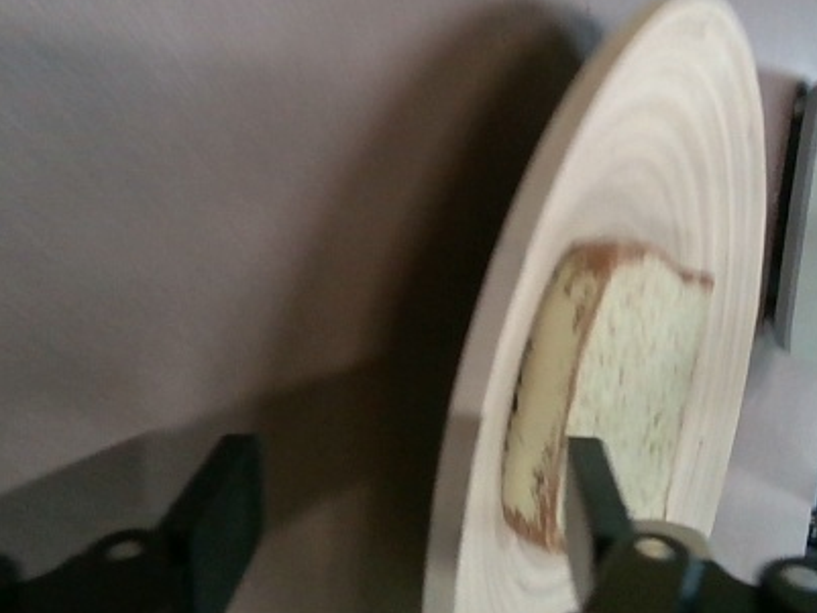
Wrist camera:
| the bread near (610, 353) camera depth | 237 mm. |
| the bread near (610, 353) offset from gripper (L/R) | 55 mm right. |
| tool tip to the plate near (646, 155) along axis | 133 mm. |
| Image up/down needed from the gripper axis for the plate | Up. |
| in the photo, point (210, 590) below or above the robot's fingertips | Below. |
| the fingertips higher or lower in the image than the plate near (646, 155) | Lower. |
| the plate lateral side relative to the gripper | Right. |
